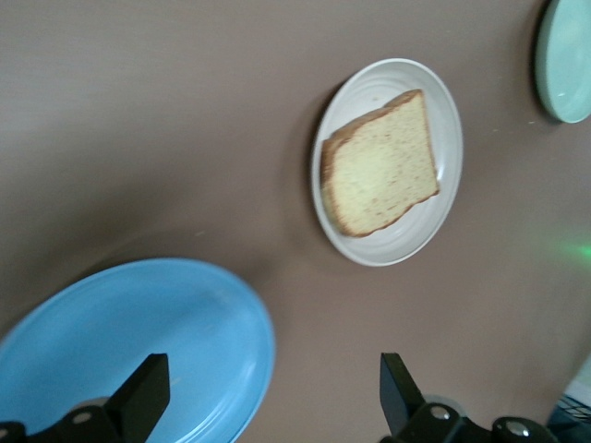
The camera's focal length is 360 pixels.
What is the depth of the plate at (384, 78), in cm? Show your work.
Real size ≈ 20.1 cm
Opposite edges: (386, 59), (386, 264)
Size in the image = 264 − 59 = 205 px
Distance from the camera = focal length × real size ÷ size in the image = 360 × 20.1 ÷ 205 = 35.3 cm
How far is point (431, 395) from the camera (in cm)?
50.8
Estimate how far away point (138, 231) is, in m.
0.26
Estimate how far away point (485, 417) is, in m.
0.62
